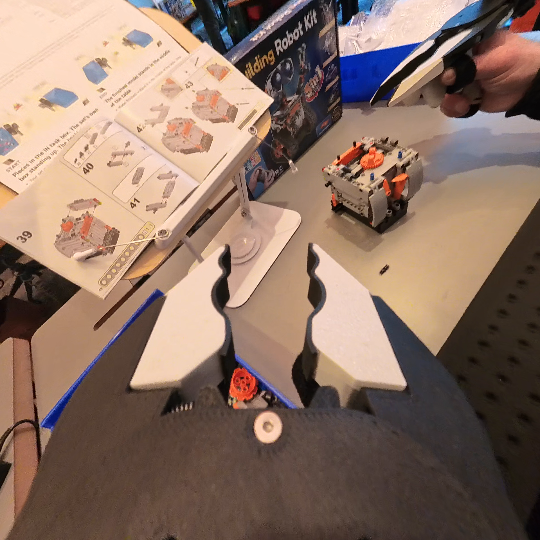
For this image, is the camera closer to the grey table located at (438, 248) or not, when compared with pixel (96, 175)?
No.

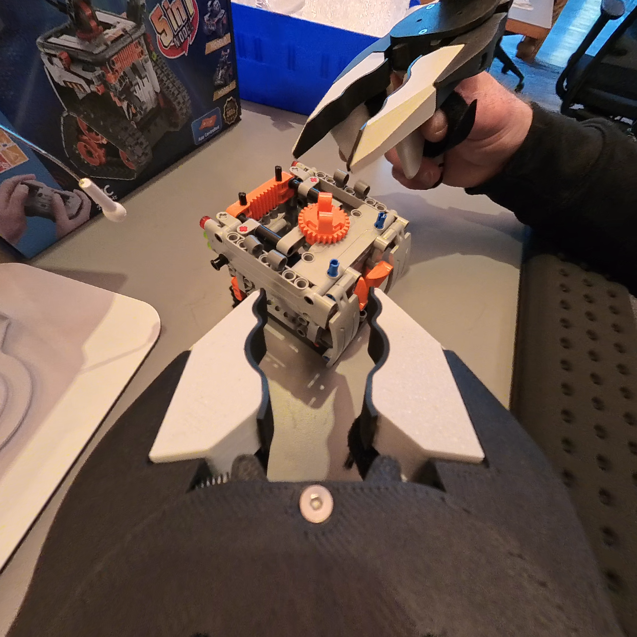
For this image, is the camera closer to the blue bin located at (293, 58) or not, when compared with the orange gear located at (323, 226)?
No.

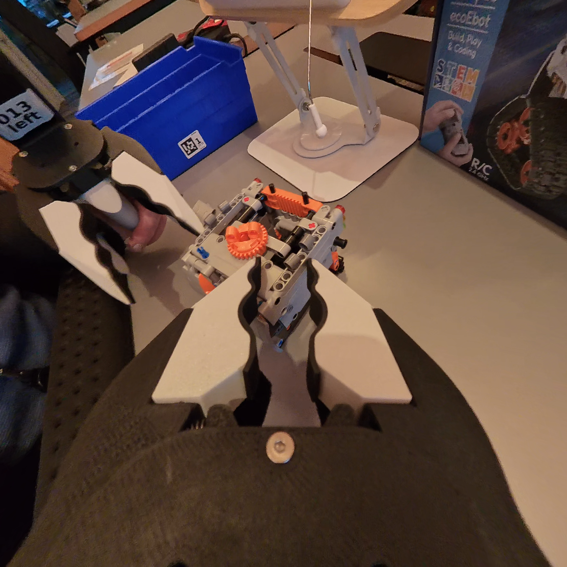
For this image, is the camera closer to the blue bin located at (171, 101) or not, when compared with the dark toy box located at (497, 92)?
No.

